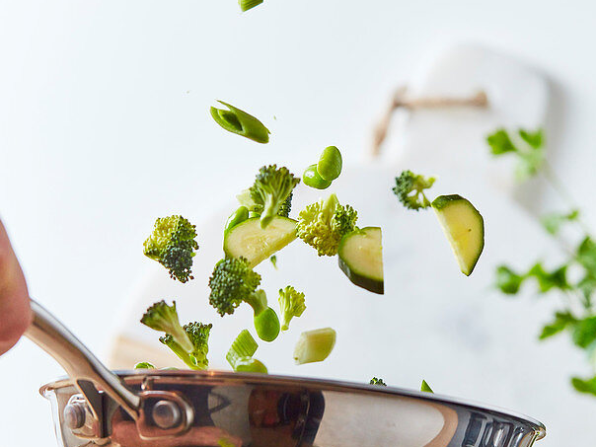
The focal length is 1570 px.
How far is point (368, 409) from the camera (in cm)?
70.5
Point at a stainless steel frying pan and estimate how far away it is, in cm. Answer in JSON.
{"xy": [278, 446], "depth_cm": 70.0}
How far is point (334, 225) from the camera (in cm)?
78.2
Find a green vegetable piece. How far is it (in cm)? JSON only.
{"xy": [462, 229], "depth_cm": 78.6}
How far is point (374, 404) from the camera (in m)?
0.705
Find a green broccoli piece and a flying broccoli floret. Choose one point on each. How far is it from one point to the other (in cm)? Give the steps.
Green broccoli piece: pixel (180, 335), depth: about 77.7 cm
Flying broccoli floret: pixel (173, 245), depth: about 78.0 cm
Difference in the image plane: about 4.4 cm
Depth difference = 78.0 - 77.7 = 0.3 cm
Total distance = sqrt(difference in the image plane^2 + depth difference^2) = sqrt(4.4^2 + 0.3^2) = 4.4 cm
